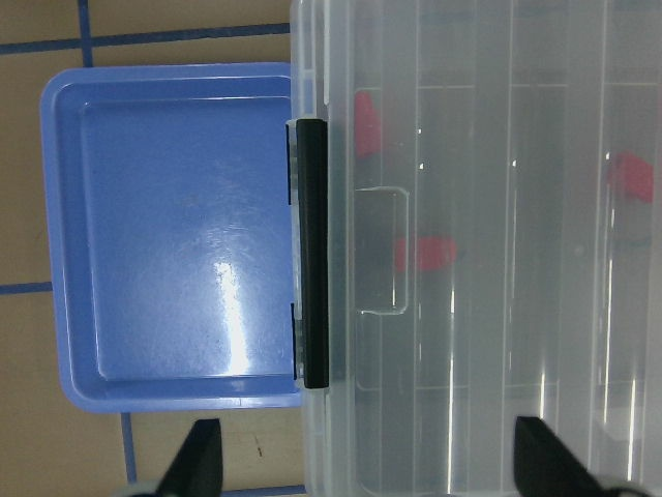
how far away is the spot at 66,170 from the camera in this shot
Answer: 460 millimetres
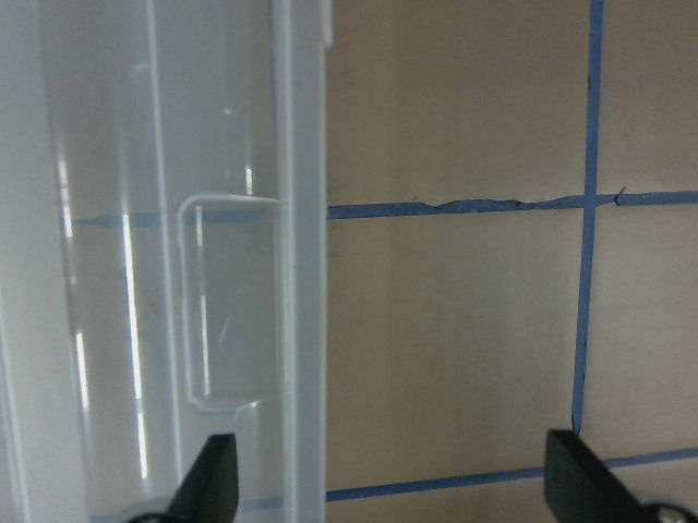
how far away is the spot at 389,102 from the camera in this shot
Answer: 371 millimetres
